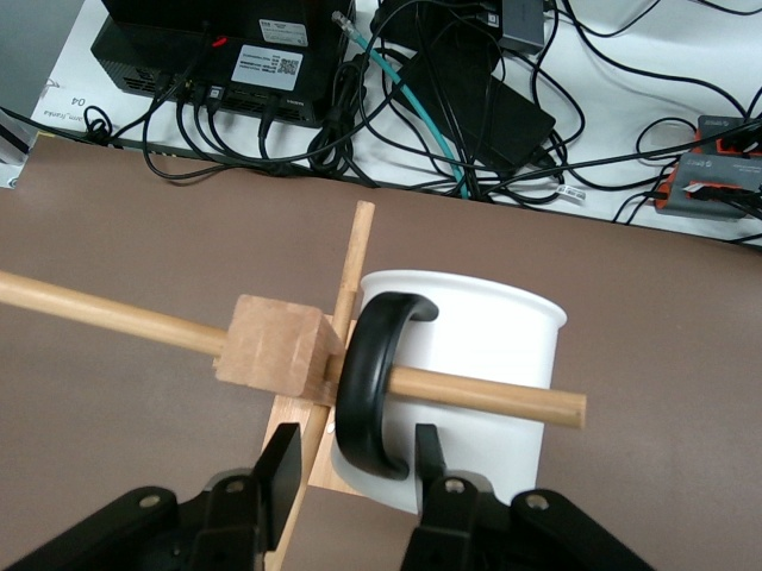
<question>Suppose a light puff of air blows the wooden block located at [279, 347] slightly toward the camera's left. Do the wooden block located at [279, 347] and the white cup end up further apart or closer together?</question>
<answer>further apart</answer>
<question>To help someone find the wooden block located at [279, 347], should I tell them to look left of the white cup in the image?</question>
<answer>yes</answer>
